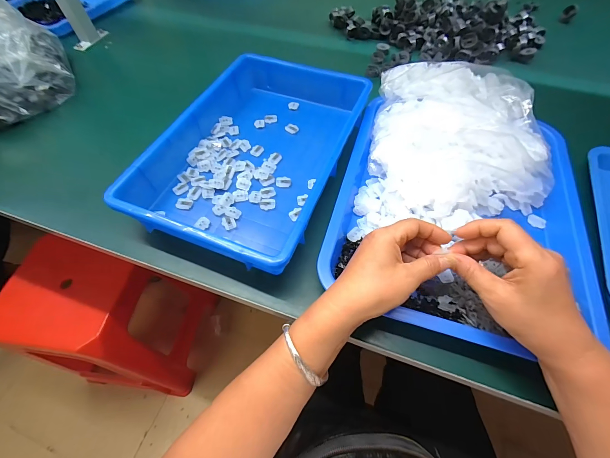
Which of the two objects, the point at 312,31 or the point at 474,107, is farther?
the point at 312,31

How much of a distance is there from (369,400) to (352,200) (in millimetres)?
418

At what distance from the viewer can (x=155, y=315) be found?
1.034 meters

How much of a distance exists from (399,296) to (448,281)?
12.2 centimetres

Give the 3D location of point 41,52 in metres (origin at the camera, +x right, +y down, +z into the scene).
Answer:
(-0.505, -0.337, 0.556)

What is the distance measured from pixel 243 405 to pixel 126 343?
1.914ft

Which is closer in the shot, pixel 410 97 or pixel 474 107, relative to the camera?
pixel 474 107

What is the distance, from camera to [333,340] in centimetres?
26.2

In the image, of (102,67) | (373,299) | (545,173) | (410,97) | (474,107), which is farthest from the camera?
(102,67)

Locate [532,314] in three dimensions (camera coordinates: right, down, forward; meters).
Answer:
(0.191, 0.072, 0.244)

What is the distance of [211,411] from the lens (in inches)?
10.12

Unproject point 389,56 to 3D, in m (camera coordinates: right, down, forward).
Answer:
(0.181, -0.370, 0.623)

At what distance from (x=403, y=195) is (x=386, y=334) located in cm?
18.2

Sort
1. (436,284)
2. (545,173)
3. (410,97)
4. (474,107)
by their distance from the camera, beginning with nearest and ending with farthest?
(436,284)
(545,173)
(474,107)
(410,97)

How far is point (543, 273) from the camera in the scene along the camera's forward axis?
23.8cm

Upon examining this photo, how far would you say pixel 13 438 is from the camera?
35.55 inches

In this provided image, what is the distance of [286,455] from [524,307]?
350mm

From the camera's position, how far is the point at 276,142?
48.8 cm

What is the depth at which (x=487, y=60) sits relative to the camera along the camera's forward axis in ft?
2.015

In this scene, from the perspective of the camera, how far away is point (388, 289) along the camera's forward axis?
0.846 feet

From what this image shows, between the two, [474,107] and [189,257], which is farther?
[474,107]

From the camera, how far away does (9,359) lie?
1.003 meters

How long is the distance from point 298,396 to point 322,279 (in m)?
0.116
